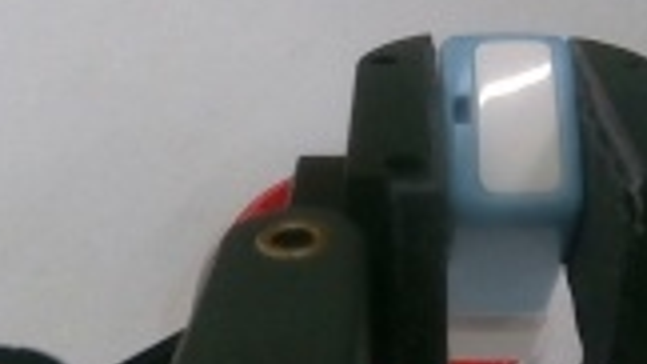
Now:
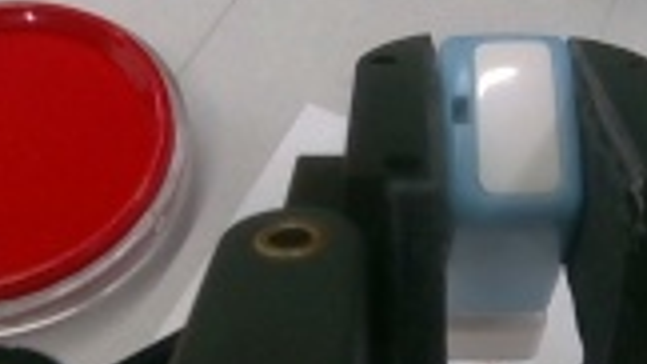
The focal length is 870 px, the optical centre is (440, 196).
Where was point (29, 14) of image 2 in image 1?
hidden
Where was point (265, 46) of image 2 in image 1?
hidden
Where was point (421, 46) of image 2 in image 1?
on the gripper
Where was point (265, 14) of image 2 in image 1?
hidden
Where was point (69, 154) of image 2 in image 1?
hidden
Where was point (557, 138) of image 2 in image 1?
moved
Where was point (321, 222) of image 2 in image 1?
on the gripper
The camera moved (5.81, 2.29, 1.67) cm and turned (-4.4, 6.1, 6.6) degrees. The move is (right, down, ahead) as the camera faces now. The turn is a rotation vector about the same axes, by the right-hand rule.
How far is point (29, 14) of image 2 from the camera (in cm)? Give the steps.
Same point in image 1: hidden, so can't triangulate
Depth ≈ 19.9 cm
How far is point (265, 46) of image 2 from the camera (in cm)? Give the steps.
Same point in image 1: hidden, so can't triangulate
Depth ≈ 22.0 cm
